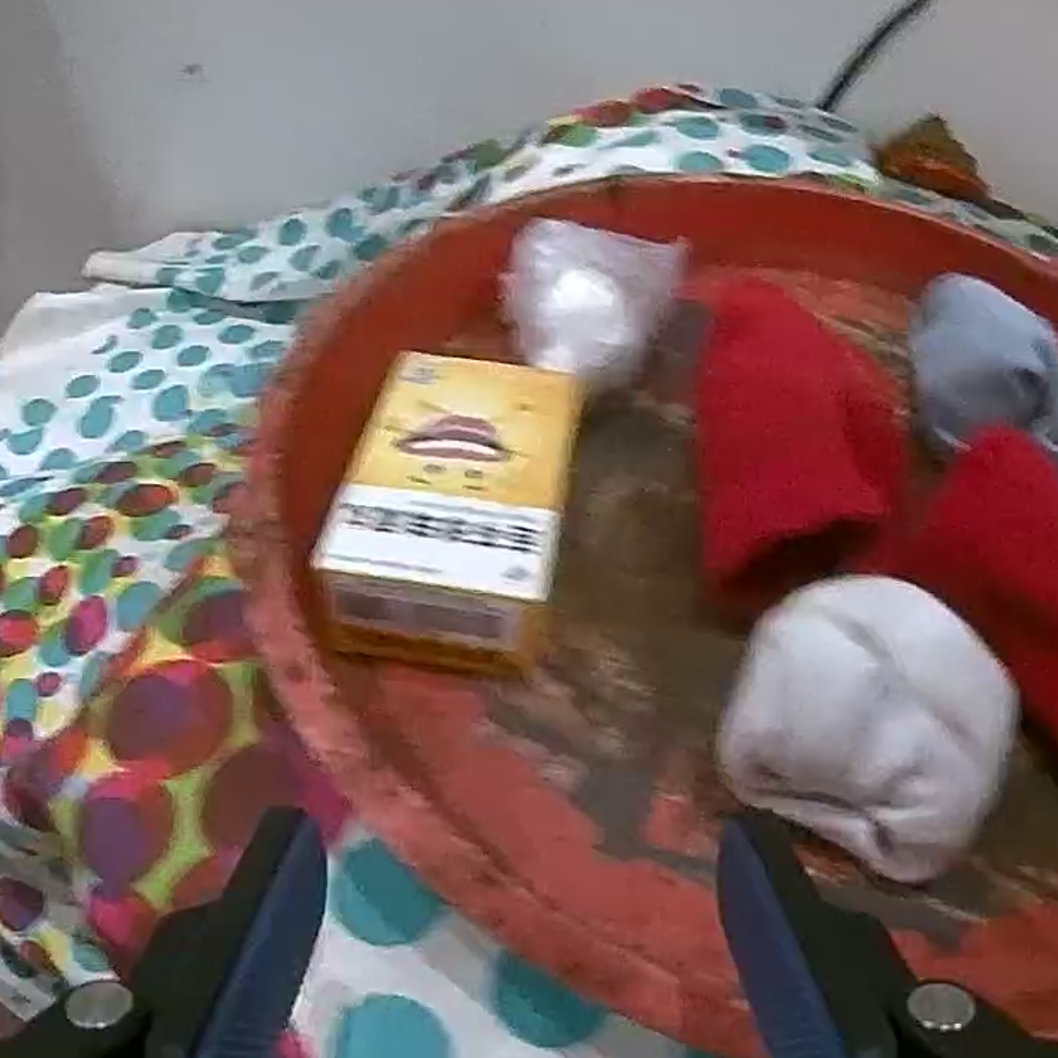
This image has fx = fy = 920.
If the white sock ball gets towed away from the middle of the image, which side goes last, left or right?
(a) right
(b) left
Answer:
b
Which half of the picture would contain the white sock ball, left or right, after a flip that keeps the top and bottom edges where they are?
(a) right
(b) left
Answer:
b
